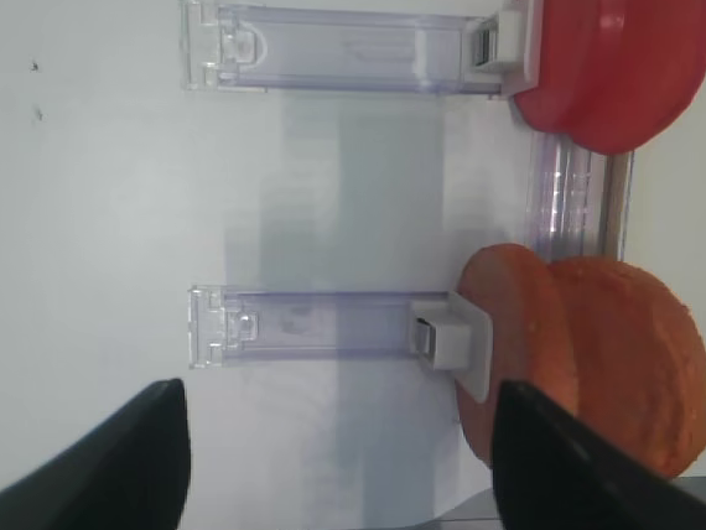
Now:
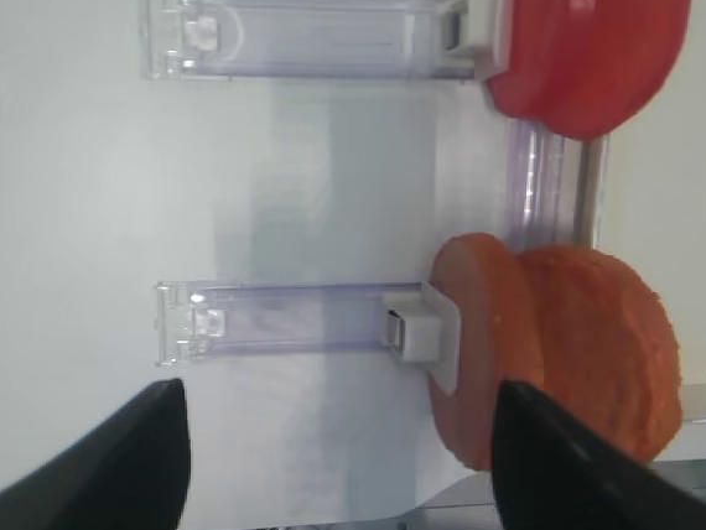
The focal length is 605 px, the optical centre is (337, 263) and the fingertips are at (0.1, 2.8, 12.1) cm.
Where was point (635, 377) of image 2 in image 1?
[666, 389]
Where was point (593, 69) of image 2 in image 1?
[624, 86]
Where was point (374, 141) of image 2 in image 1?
[401, 154]
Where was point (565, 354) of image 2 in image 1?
[594, 365]
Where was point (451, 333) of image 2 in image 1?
[481, 341]
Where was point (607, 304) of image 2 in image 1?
[637, 315]
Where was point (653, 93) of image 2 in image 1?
[684, 109]
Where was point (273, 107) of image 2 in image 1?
[300, 119]
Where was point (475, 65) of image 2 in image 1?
[502, 80]
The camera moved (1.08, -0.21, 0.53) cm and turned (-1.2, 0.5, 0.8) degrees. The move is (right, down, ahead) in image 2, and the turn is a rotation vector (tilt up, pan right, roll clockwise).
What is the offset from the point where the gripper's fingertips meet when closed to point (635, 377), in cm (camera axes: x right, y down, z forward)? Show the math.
Match in image 1: (666, 389)
Lens distortion: small, but the parallax is too slight for a reliable depth
Depth by eye ≈ 22.1 cm
Right of the camera = (x - centre x) * depth / focal length = (635 - 337) * 22.1 / 605 = 10.9 cm
Down from the camera = (y - centre y) * depth / focal length = (377 - 263) * 22.1 / 605 = 4.2 cm
From the fingertips = (right, down, depth) - fingertips = (10.9, 4.2, 22.1) - (0.1, 2.8, 12.1) = (10.8, 1.4, 10.0) cm
Between the fingers? no
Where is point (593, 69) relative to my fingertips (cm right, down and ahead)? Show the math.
Match in image 1: (624, 86)
Lens distortion: small
Corrected for the turn = (624, 86) rotated by (1.2, -0.5, -0.8) degrees = (617, 69)
Parallax in x = 617 - 593 = 24 px
Pixels from centre = 617 - 337 = 280 px
Depth = (focal length * move right - pixels from centre * move ahead) / parallax = (605 * 1.08 - 280 * 0.53) / 24 = (653.4 - 148.4) / 24 = 505 / 24 = 21.0 cm
Right of the camera ≈ 8.8 cm
Down from the camera ≈ -6.6 cm
From the fingertips = (right, down, depth) - fingertips = (8.8, -6.6, 21.0) - (0.1, 2.8, 12.1) = (8.7, -9.4, 8.9) cm
Between the fingers? no
